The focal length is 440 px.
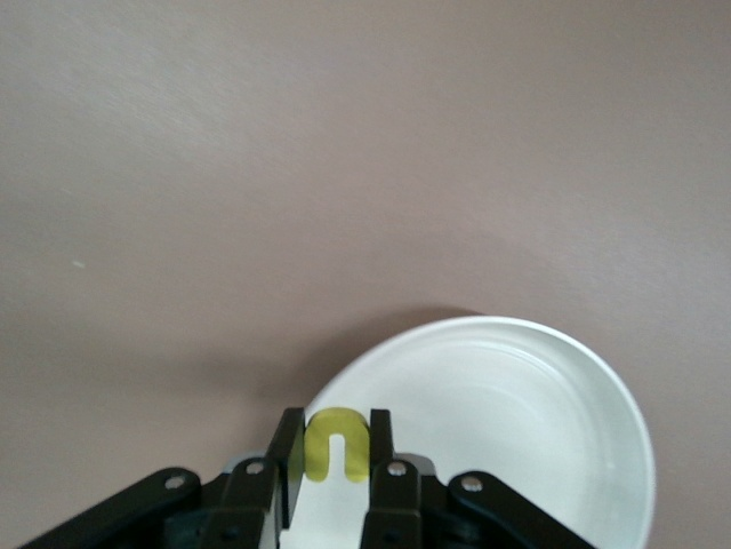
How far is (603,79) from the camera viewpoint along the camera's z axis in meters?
0.233

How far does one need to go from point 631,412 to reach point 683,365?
2.30 inches

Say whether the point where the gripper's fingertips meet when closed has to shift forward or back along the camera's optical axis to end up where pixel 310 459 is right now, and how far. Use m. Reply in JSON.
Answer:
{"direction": "back", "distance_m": 0.018}

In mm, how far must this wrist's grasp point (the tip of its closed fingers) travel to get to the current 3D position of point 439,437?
88

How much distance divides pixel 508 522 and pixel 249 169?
7.06 inches

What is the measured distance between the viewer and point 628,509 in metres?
0.236

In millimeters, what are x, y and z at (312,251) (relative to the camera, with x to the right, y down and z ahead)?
(-28, -12, 219)

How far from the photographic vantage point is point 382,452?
129mm

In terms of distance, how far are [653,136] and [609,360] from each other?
12.6 cm

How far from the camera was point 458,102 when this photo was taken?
0.223m

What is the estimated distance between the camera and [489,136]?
22.7cm

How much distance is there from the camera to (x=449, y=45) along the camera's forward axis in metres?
0.220

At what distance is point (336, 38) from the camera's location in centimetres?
21.2

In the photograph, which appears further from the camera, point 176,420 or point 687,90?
point 687,90

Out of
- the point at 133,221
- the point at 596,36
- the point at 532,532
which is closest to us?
the point at 532,532

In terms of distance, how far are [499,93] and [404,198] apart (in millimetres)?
73

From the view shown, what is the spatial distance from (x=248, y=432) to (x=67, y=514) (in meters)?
0.094

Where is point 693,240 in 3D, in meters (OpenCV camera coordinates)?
(0.185, -0.020, 0.249)

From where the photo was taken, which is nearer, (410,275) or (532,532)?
(532,532)

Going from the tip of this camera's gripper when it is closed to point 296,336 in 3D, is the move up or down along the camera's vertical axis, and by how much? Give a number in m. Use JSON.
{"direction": "up", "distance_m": 0.029}

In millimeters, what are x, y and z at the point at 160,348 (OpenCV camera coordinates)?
(-101, 35, 213)

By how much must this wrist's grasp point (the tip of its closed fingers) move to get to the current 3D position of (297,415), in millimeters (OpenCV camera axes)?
(-13, -12, -12)

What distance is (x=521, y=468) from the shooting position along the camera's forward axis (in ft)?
0.792

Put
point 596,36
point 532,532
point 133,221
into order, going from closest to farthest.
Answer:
point 532,532, point 133,221, point 596,36

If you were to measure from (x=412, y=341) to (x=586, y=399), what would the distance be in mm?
104

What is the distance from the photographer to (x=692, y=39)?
0.238 meters
